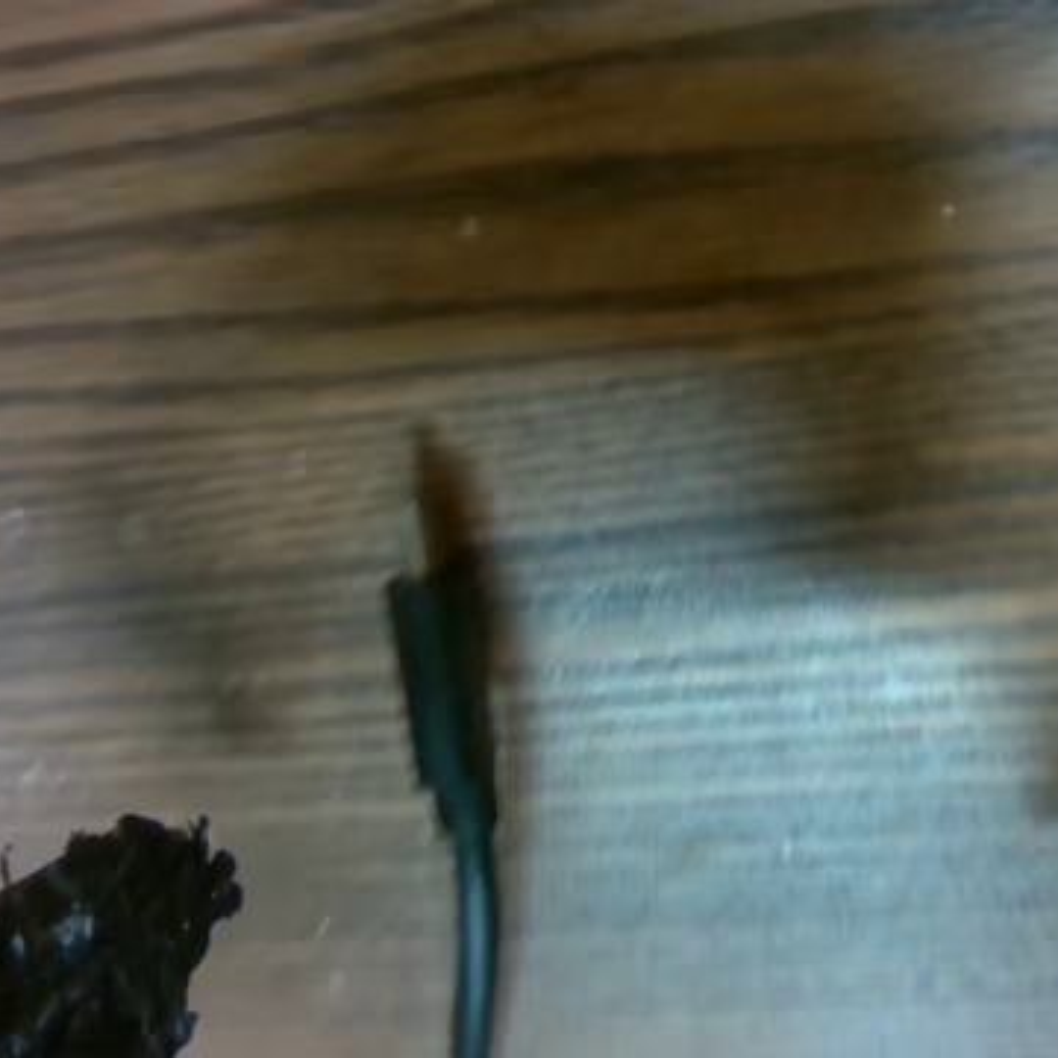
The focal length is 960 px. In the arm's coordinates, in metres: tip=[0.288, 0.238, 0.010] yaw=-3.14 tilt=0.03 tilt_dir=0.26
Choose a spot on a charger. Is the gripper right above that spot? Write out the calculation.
Charger: at (442, 692)
Where the gripper would land: (676, 763)
Offset right in the image ≈ -0.024 m
Offset up in the image ≈ 0.013 m
Image right, in the arm's axes = (cos(yaw), sin(yaw)) = (cos(-3.14), sin(-3.14)) = (-1.000, -0.002)
Image up, in the arm's axes = (-sin(yaw), cos(yaw)) = (0.002, -1.000)
Move = offset right · image right + offset up · image up = -0.024 · (-1.000, -0.002) + 0.013 · (0.002, -1.000) = (0.024, -0.013) m
Goal = tip + move = (0.288, 0.238) + (0.024, -0.013) = (0.312, 0.225) m
Distance to move = √(0.024² + (-0.013)²) = 0.027 m
Lined up (within 0.02 m)? 0.027 ≥ 0.02, so no
